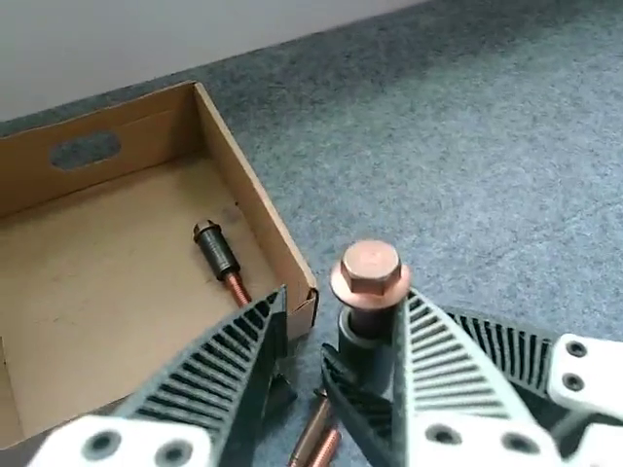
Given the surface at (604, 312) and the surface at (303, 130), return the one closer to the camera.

surface at (604, 312)

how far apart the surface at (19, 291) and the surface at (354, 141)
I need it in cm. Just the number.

25.3

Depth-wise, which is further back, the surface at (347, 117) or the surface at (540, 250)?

surface at (347, 117)

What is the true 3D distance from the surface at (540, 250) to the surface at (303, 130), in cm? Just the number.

19.7

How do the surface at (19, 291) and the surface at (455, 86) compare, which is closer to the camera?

surface at (19, 291)

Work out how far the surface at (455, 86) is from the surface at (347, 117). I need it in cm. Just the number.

10.8

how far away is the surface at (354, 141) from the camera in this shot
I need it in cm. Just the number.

35.2

